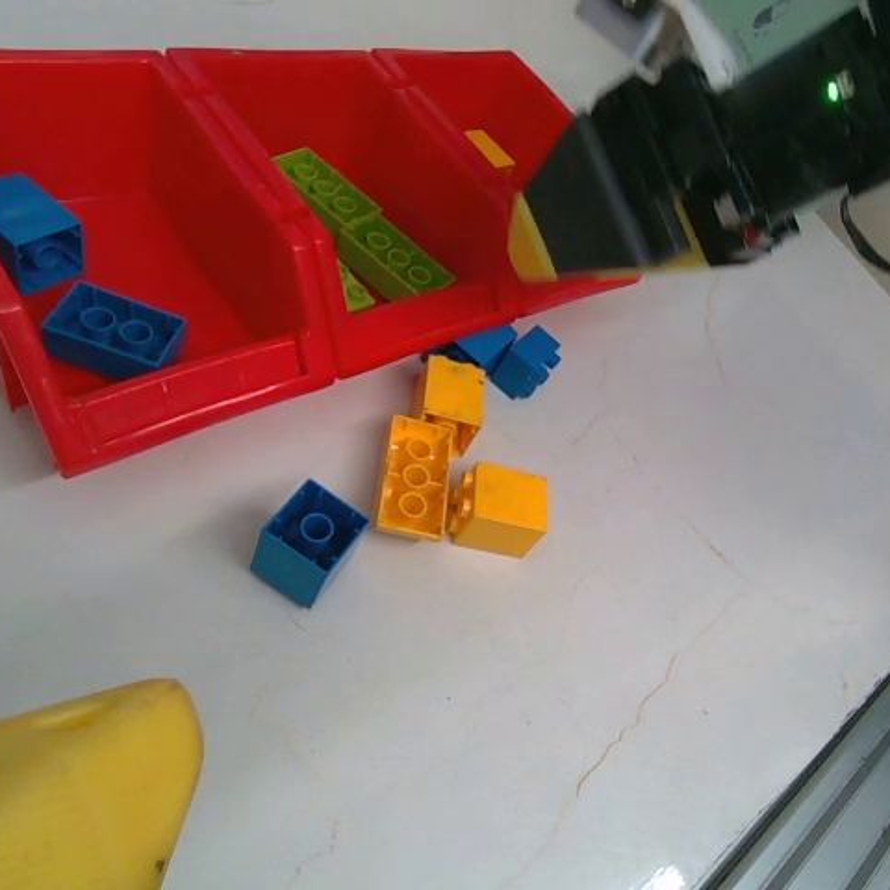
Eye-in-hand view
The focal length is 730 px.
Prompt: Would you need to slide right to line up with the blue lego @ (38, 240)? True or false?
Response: false

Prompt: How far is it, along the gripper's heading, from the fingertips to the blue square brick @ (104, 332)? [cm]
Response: approximately 23.4 cm

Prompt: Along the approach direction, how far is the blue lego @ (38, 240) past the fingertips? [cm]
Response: approximately 25.4 cm

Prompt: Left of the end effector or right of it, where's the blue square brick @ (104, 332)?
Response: left

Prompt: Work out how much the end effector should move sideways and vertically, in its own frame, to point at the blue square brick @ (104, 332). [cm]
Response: left 19.6 cm / down 2.1 cm

